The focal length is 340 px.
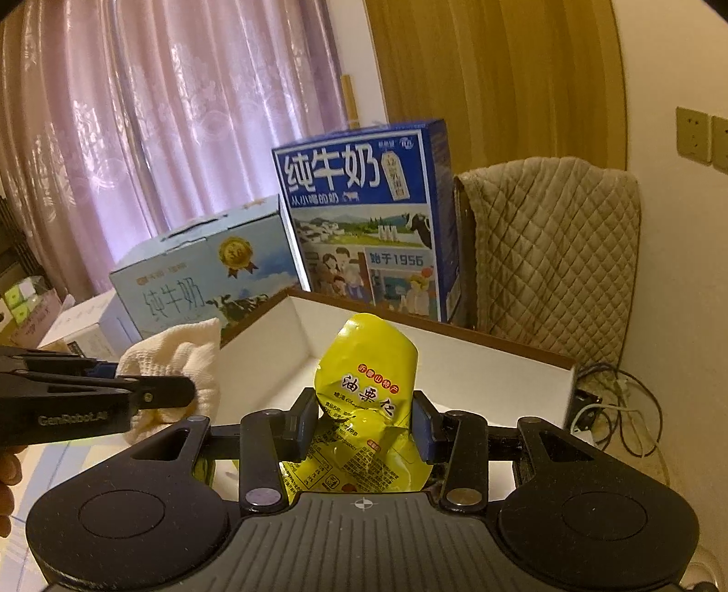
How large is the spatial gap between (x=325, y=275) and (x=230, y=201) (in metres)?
1.015

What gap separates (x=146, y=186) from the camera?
1186mm

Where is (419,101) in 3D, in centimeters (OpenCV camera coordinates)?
(8.5, -30.1, 46.5)

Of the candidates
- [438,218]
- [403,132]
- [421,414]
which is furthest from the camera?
[438,218]

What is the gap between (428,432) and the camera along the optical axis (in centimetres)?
9.8

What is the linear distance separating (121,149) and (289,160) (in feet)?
4.011

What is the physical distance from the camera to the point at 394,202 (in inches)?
16.16

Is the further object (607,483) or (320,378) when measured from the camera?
(320,378)

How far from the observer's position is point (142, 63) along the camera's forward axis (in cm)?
93.0

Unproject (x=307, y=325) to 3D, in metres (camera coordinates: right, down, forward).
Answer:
(-0.074, 0.039, 0.446)

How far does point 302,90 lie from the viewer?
1.094m

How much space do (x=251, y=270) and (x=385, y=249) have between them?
0.186m

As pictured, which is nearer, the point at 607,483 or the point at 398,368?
the point at 607,483

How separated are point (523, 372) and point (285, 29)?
4.454 feet

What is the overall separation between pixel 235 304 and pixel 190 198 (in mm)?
1078

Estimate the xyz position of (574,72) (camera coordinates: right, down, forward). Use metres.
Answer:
(0.381, -0.416, 0.440)

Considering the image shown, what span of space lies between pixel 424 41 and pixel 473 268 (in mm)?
381

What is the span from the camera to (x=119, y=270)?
40.3cm

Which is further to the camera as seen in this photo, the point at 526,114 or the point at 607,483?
the point at 526,114

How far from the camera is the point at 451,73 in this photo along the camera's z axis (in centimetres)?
44.4

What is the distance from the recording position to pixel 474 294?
22.25 inches

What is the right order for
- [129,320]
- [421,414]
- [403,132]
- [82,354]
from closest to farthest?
[421,414] → [403,132] → [82,354] → [129,320]

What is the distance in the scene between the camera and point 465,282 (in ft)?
1.821
